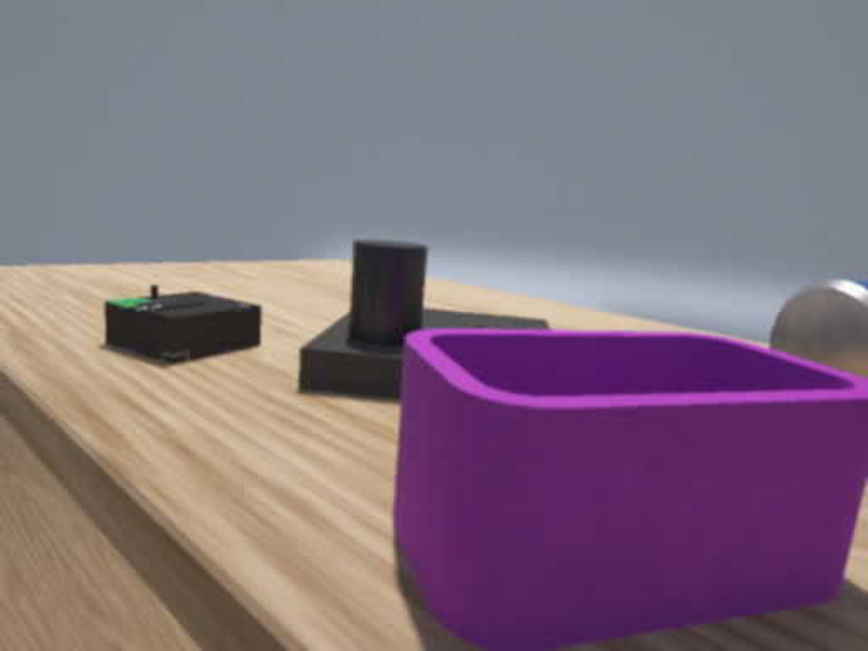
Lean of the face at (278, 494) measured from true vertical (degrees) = 90
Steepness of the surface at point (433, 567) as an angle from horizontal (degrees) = 90
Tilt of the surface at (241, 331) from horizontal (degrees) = 90
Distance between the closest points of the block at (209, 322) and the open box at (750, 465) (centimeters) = 19
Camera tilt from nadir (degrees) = 78
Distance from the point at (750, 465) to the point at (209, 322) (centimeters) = 29
